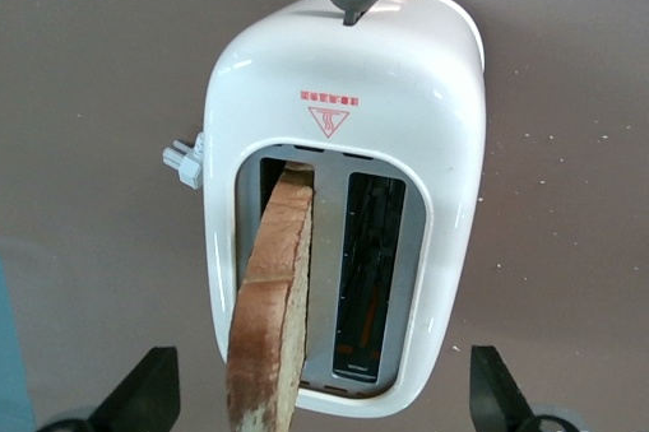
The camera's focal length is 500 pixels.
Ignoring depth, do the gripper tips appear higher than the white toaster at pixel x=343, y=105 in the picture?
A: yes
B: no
B
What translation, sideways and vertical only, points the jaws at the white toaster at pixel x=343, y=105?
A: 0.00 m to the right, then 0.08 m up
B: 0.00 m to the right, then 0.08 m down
A
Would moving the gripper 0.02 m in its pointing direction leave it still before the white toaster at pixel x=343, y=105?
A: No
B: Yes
B
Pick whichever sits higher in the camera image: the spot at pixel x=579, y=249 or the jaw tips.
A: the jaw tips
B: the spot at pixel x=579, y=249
B
